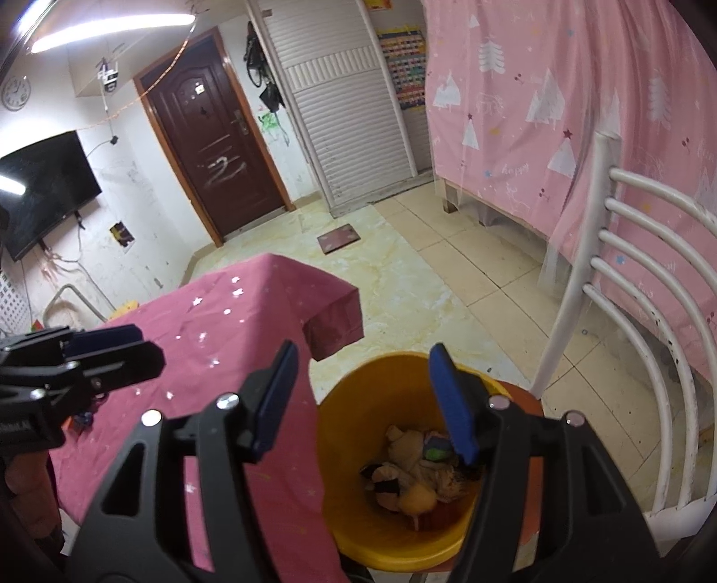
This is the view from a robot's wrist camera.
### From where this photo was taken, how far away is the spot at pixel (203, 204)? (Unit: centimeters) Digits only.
226.6

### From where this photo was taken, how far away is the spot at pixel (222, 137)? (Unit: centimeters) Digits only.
200.8

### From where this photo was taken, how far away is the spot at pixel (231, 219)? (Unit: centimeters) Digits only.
246.0

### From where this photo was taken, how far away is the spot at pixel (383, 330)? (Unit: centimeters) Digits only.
115.8

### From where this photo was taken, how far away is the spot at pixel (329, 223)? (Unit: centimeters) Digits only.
208.3

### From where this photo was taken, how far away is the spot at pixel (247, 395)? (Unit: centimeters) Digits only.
7.7

